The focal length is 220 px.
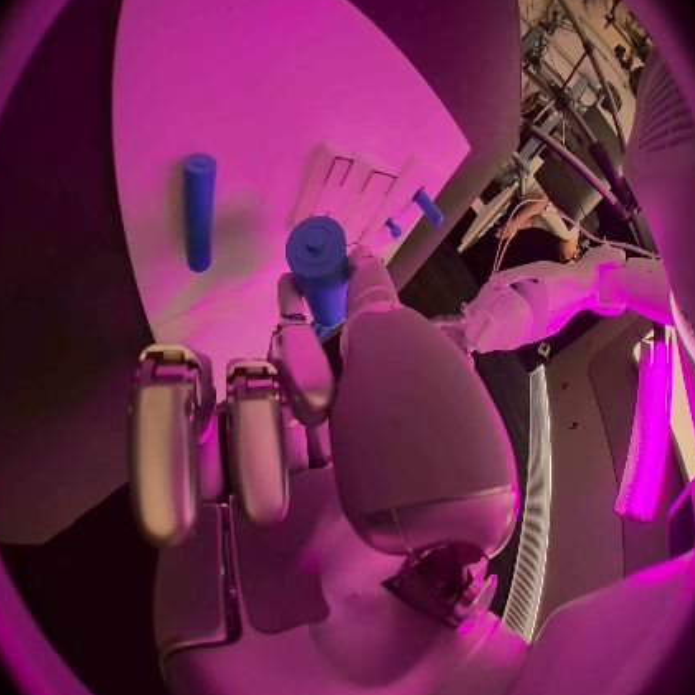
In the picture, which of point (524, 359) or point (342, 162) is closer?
point (342, 162)

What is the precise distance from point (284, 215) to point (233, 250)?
40 mm

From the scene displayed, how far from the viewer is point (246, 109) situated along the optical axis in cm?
7.1

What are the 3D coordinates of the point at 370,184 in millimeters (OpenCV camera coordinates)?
(18, -98, 150)

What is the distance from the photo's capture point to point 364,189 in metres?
0.15

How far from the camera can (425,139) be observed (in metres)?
0.17

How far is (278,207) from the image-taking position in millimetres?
131

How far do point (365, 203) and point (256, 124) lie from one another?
10.6cm

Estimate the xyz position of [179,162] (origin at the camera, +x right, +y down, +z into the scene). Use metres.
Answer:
(-0.073, -0.063, 0.067)

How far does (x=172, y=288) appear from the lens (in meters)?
0.11

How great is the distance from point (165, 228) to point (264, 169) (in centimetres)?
5.9

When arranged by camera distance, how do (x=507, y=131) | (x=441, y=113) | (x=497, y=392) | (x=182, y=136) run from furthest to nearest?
(x=497, y=392) > (x=507, y=131) > (x=441, y=113) > (x=182, y=136)

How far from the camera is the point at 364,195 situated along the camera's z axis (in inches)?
6.22

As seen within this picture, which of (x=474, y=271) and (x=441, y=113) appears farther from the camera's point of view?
(x=474, y=271)

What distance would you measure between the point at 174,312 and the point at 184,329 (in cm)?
2.1

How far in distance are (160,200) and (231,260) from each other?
0.07 metres

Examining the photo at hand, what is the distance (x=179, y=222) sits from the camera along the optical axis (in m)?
0.09

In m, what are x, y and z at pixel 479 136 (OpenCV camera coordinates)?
(0.203, -0.253, 0.245)

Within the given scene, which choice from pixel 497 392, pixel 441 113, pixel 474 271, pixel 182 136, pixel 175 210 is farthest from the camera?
pixel 474 271

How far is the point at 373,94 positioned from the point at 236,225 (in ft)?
0.36

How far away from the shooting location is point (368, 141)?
0.14 m

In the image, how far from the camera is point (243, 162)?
9.1cm

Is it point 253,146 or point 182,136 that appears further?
point 253,146
